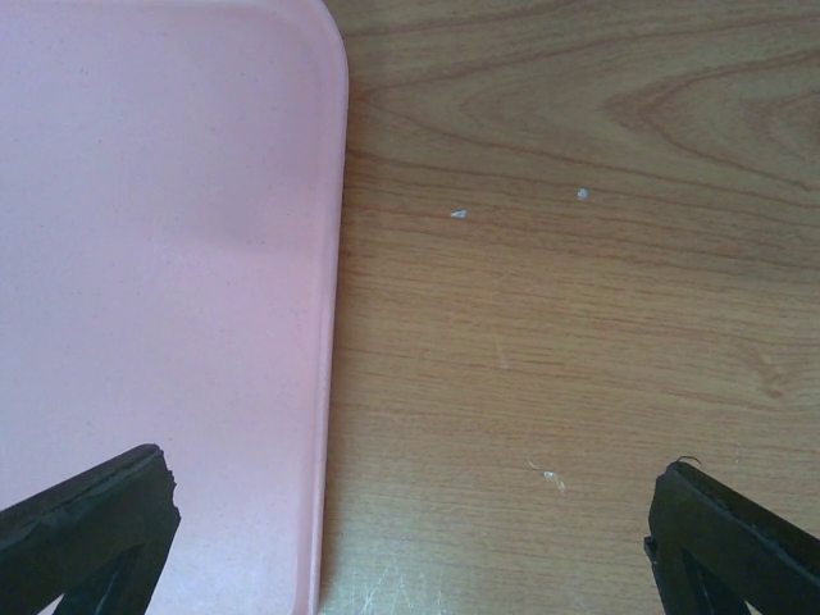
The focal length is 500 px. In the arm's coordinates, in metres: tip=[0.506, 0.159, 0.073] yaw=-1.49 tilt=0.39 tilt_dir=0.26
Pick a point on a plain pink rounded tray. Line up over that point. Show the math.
Plain pink rounded tray: at (172, 128)
Going straight down, the gripper lands at: (430, 406)
Offset right in the picture ≈ -0.079 m
Offset up in the picture ≈ 0.083 m
Picture right, in the arm's axes = (cos(yaw), sin(yaw)) = (cos(-1.49), sin(-1.49)) = (0.081, -0.997)
Picture up, in the arm's axes = (-sin(yaw), cos(yaw)) = (0.997, 0.081)
Move = offset right * picture right + offset up * picture up = -0.079 * (0.081, -0.997) + 0.083 * (0.997, 0.081) = (0.076, 0.085) m
Target = tip + move = (0.506, 0.159) + (0.076, 0.085) = (0.582, 0.244) m
Length of the move = sqrt(0.076^2 + 0.085^2) = 0.114 m
Lined up already (within 0.02 m)? 0.114 >= 0.02, so no
